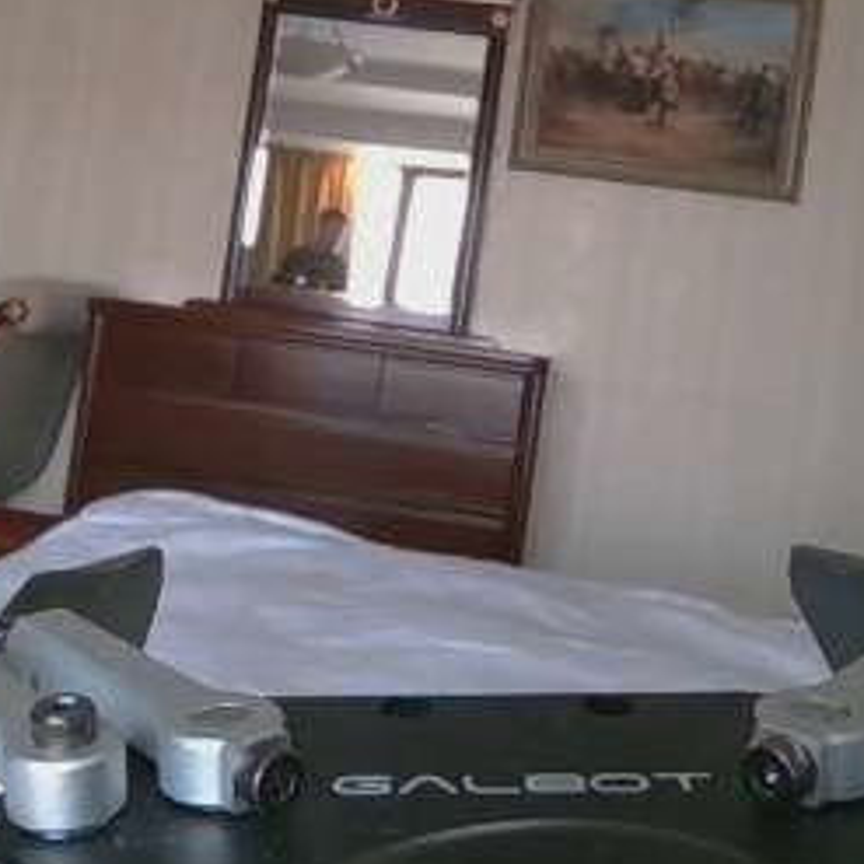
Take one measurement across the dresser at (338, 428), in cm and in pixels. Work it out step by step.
Actual size: about 109.3 cm
Opposite edges: (82, 398), (534, 451)
Size in the image = sqrt((534 - 82)^2 + (451 - 398)^2) = 455 px
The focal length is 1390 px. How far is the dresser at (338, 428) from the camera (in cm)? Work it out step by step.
Distance = focal length * actual size / size in the image = 1390 * 109.3 / 455 = 333.9 cm
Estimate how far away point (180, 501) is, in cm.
183.2
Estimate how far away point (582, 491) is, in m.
3.620
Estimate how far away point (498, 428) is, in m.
3.226
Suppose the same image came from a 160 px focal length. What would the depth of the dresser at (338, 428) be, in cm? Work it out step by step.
Distance = focal length * actual size / size in the image = 160 * 109.3 / 455 = 38.4 cm
